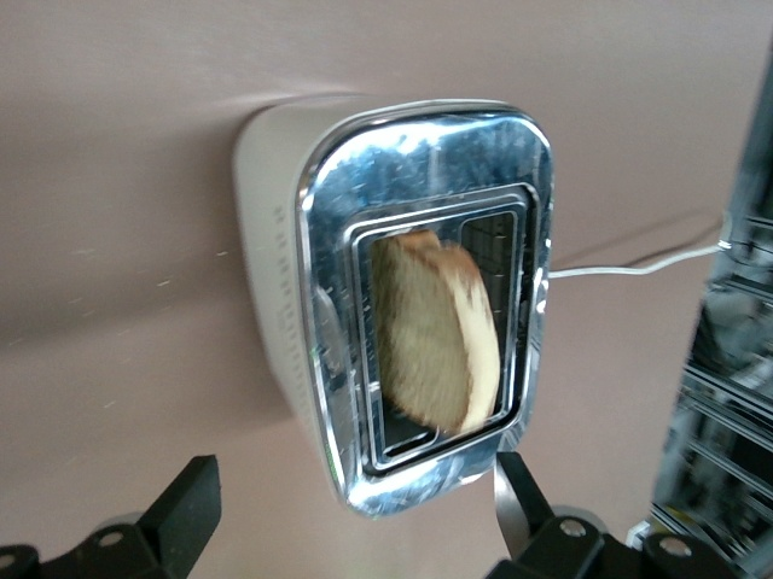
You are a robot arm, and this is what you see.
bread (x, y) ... <433, 332>
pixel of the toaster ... <275, 241>
